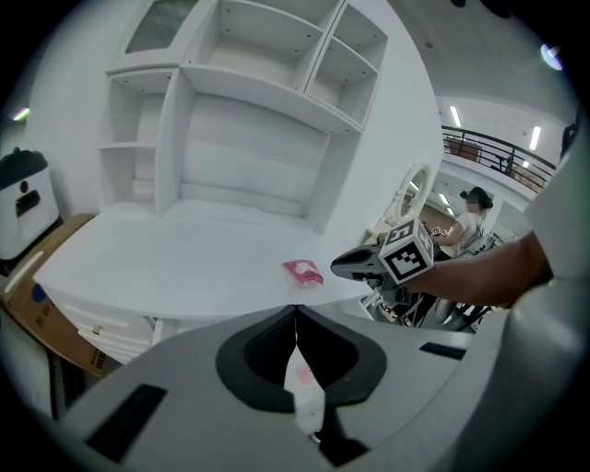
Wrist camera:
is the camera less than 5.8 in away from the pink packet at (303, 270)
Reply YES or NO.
NO
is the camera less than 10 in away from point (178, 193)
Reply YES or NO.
NO
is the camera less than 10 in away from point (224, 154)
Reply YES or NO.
NO
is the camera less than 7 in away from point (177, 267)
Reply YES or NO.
NO
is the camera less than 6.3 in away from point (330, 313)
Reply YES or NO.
YES
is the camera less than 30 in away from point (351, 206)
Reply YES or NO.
NO
